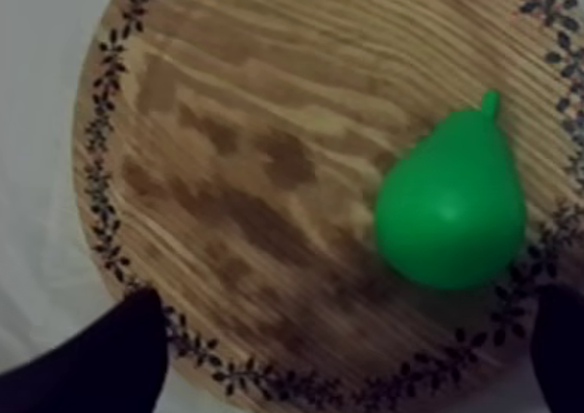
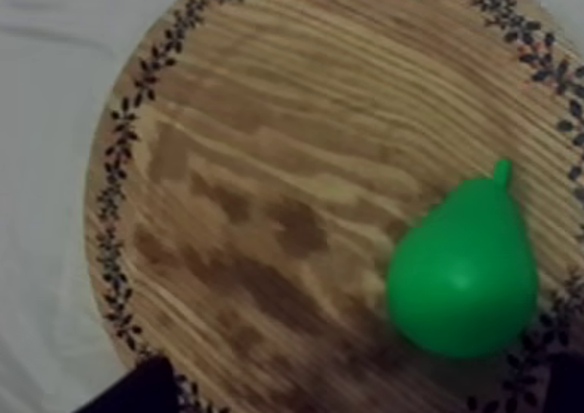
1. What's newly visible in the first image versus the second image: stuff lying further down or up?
down
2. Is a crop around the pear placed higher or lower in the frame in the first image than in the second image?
higher
